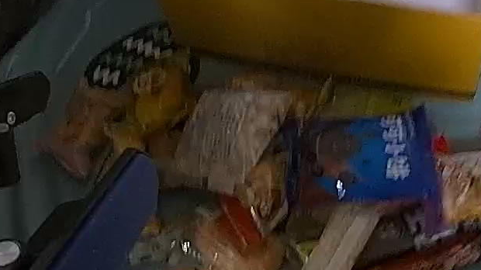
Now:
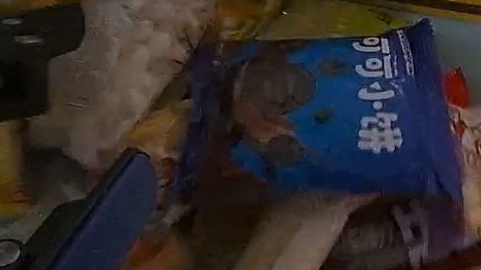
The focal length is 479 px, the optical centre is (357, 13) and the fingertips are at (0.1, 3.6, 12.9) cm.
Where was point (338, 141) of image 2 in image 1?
[376, 173]
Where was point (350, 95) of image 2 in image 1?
[380, 148]
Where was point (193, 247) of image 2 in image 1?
[285, 241]
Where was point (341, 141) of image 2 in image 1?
[377, 173]
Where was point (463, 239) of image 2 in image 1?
[444, 230]
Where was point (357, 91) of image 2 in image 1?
[384, 146]
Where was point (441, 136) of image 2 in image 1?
[431, 171]
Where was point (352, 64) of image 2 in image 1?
[381, 131]
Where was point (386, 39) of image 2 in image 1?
[399, 116]
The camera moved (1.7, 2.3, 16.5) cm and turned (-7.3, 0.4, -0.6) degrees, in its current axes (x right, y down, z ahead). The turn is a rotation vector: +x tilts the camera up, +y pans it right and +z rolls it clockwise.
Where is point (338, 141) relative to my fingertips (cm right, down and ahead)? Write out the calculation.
Same point in image 1: (376, 173)
Lens distortion: too large to triangulate
Depth ≈ 17.4 cm
Right of the camera ≈ -0.7 cm
Down from the camera ≈ 4.8 cm
Offset = (right, down, depth) - fingertips = (-0.7, 4.8, 17.4) - (0.1, 3.6, 12.9) = (-0.8, 1.2, 4.5) cm
Between the fingers? no
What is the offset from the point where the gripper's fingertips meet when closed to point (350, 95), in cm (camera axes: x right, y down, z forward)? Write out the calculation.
Same point in image 1: (380, 148)
Lens distortion: too large to triangulate
Depth ≈ 19.1 cm
Right of the camera = (x - centre x) * depth / focal length = (350 - 357) * 19.1 / 479 = -0.3 cm
Down from the camera = (y - centre y) * depth / focal length = (95 - 13) * 19.1 / 479 = 3.3 cm
Offset = (right, down, depth) - fingertips = (-0.3, 3.3, 19.1) - (0.1, 3.6, 12.9) = (-0.4, -0.3, 6.2) cm
Between the fingers? no
